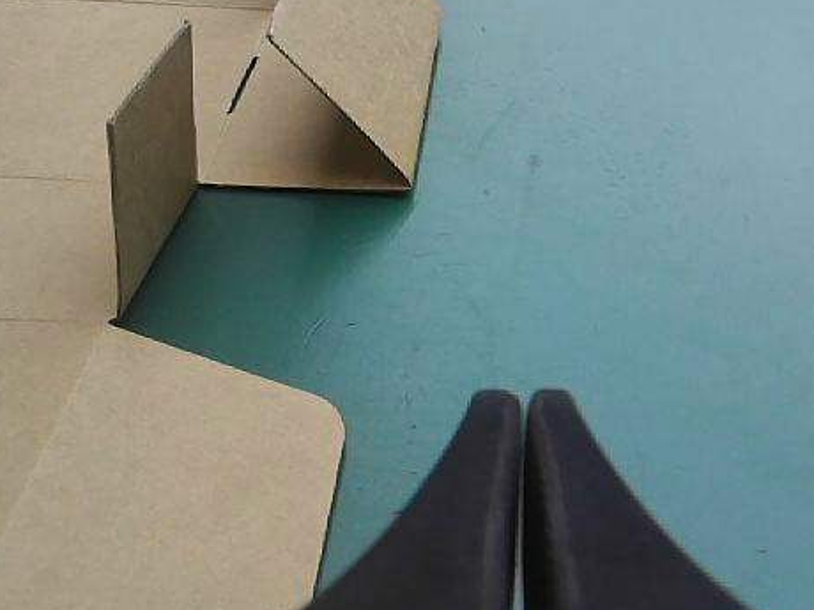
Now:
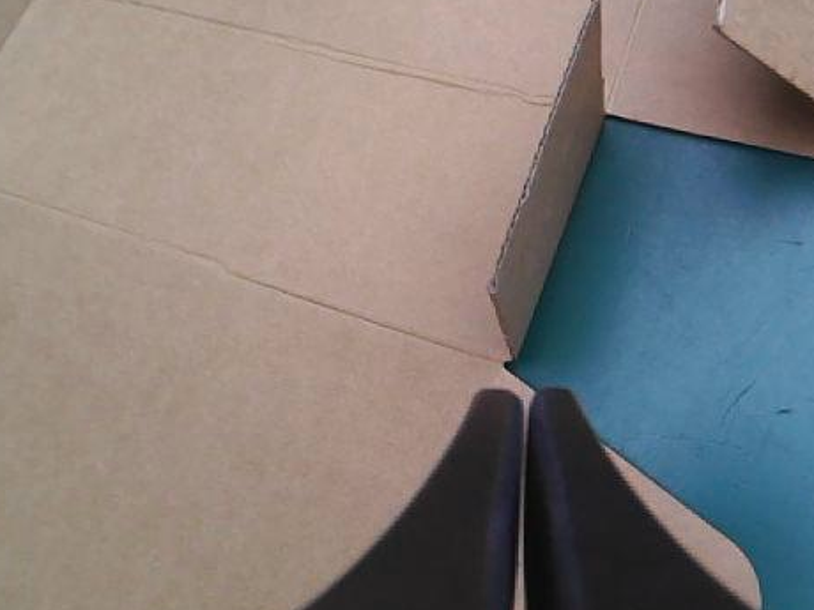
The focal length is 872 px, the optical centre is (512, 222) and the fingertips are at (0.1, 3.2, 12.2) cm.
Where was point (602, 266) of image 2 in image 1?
[198, 268]
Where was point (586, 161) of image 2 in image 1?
[183, 201]
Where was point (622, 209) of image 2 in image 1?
[213, 235]
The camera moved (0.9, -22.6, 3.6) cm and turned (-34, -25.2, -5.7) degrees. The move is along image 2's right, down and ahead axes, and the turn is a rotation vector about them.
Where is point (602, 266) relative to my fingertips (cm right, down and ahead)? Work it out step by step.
In image 1: (198, 268)
Lens distortion: small
Without the rotation = (198, 268) rotated by (34, 25.2, 5.7) degrees = (613, -312)
Parallax in y = -312 − 266 = -578 px
Pixels from centre = -312 − 222 = -534 px
Depth = (focal length × move down − pixels from centre × move ahead) ÷ parallax = (872 × (-22.6) − (-534) × 3.6) ÷ (-578) = (-19707.2 − (-1922.4)) ÷ (-578) = -17784.8 ÷ (-578) = 30.8 cm
Right of the camera = (x − centre x) × depth ÷ focal length = (602 − 512) × 30.8 ÷ 872 = 3.2 cm
Down from the camera = (y − centre y) × depth ÷ focal length = (266 − 222) × 30.8 ÷ 872 = 1.6 cm
Offset = (right, down, depth) − fingertips = (3.2, 1.6, 30.8) − (0.1, 3.2, 12.2) = (3.1, -1.6, 18.6) cm
Would closing now pinch that exact spot? no
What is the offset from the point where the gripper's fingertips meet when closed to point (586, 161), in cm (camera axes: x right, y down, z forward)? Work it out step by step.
In image 1: (183, 201)
Lens distortion: small
Without the rotation = (183, 201) rotated by (34, 25.2, 5.7) degrees = (599, -402)
Parallax in y = -402 − 161 = -563 px
Pixels from centre = -402 − 222 = -624 px
Depth = (focal length × move down − pixels from centre × move ahead) ÷ parallax = (872 × (-22.6) − (-624) × 3.6) ÷ (-563) = (-19707.2 − (-2246.4)) ÷ (-563) = -17460.8 ÷ (-563) = 31.0 cm
Right of the camera = (x − centre x) × depth ÷ focal length = (586 − 512) × 31.0 ÷ 872 = 2.6 cm
Down from the camera = (y − centre y) × depth ÷ focal length = (161 − 222) × 31.0 ÷ 872 = -2.2 cm
Offset = (right, down, depth) − fingertips = (2.6, -2.2, 31.0) − (0.1, 3.2, 12.2) = (2.5, -5.4, 18.8) cm
Would closing now pinch that exact spot? no
